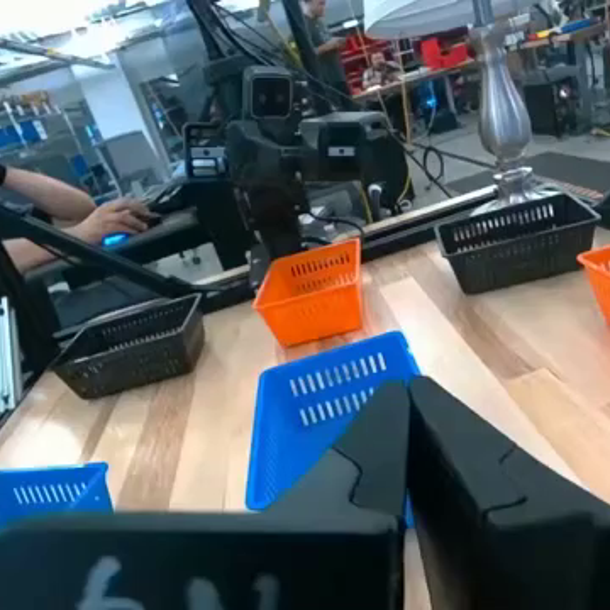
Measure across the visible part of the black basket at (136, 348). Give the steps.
Actual span: about 15.6 cm
Edge pixels: (54, 368), (201, 328)
Span in pixels = sqrt((201 - 54)^2 + (368 - 328)^2) = 152 px
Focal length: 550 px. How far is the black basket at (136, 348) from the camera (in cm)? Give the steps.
Distance from the camera = focal length * actual span / span in pixels = 550 * 15.6 / 152 = 56.4 cm
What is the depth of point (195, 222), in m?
1.15
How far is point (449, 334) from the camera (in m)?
0.51
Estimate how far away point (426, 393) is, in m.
0.10
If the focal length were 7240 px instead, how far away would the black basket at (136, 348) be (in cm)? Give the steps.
Distance from the camera = focal length * actual span / span in pixels = 7240 * 15.6 / 152 = 743.1 cm
